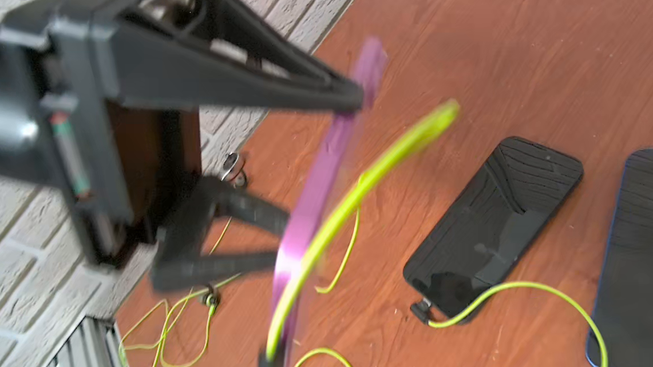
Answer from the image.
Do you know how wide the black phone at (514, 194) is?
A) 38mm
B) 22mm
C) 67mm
C) 67mm
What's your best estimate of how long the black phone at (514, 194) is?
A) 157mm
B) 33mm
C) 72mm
A) 157mm
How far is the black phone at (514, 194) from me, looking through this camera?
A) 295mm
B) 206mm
A) 295mm
